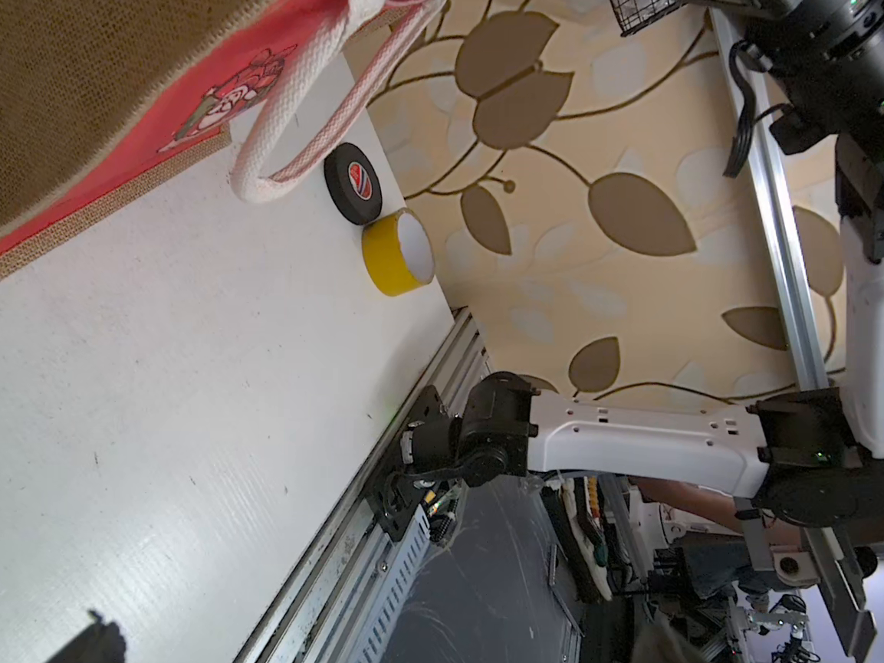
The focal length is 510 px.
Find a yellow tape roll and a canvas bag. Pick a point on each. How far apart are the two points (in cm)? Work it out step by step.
Yellow tape roll: pixel (394, 238), depth ≈ 58.1 cm
Canvas bag: pixel (31, 53), depth ≈ 21.4 cm
Difference in the image plane ≈ 16.3 cm
Depth difference = 58.1 - 21.4 = 36.7 cm
Straight-line distance = √(difference in the image plane² + depth difference²) = √(16.3² + 36.7²) = 40.2 cm
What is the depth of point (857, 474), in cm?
38.4
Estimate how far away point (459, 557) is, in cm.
62.5
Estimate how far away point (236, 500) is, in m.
0.39
